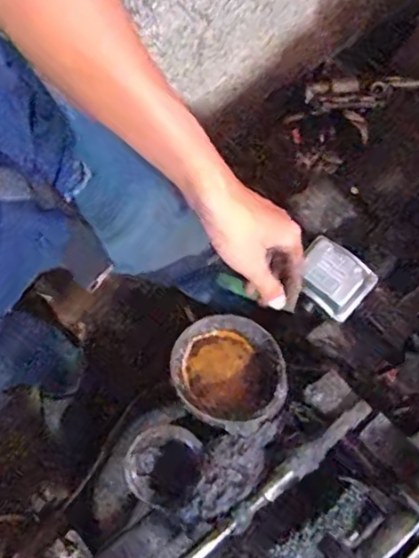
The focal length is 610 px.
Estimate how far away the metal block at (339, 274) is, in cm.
70.7
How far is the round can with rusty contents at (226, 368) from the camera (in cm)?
66.1
